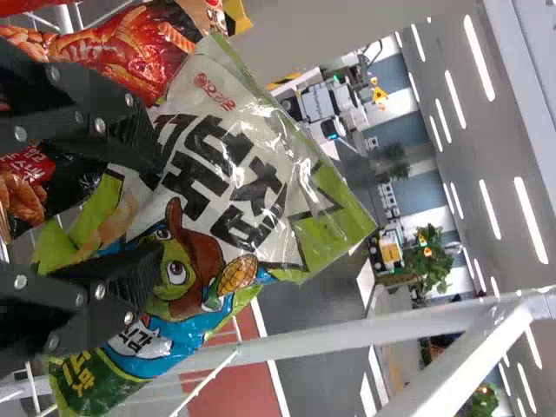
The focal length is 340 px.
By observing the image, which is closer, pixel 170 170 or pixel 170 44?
pixel 170 170

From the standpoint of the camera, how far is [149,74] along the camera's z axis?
229mm

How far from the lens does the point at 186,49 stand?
234 mm

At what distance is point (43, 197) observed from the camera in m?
0.24

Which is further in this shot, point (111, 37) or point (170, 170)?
point (111, 37)

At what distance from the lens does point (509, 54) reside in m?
0.21

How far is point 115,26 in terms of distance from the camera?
0.24 meters

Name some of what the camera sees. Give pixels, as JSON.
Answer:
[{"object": "green snack bag", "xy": [234, 173]}]

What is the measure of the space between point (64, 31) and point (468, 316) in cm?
43.3

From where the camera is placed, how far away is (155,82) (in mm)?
230

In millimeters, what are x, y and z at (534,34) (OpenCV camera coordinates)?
(156, -107, 209)

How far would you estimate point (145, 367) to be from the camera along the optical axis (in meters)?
0.21

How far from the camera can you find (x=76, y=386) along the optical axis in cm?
21.1

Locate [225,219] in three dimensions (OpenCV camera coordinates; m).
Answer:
(-0.026, 0.006, 0.161)

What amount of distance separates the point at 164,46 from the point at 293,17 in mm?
1430

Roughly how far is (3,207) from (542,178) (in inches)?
13.93

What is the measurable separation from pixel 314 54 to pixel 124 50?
5.700 feet
